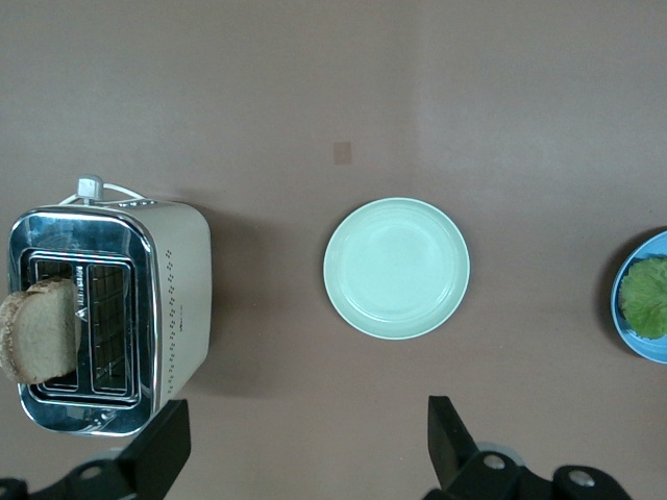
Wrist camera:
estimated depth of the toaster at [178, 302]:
45.6 cm
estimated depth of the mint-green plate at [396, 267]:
56.9 cm
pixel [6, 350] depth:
36.8 cm
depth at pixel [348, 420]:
62.0 cm
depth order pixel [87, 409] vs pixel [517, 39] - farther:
pixel [517, 39]
